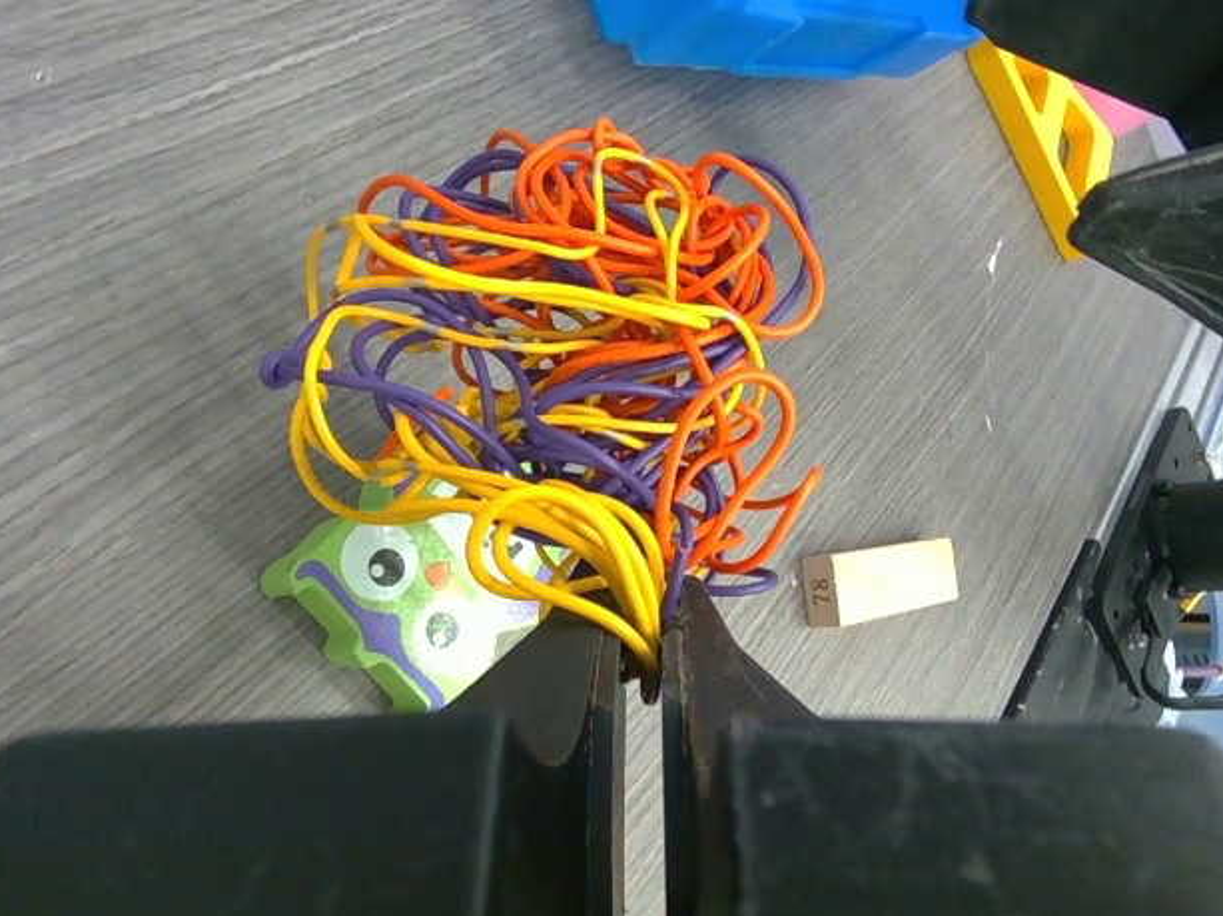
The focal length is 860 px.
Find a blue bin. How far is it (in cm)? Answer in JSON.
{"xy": [761, 38], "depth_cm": 25.7}
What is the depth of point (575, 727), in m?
0.080
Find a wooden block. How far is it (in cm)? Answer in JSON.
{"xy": [884, 579], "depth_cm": 30.6}
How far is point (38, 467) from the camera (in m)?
0.162
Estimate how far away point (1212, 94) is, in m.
0.238
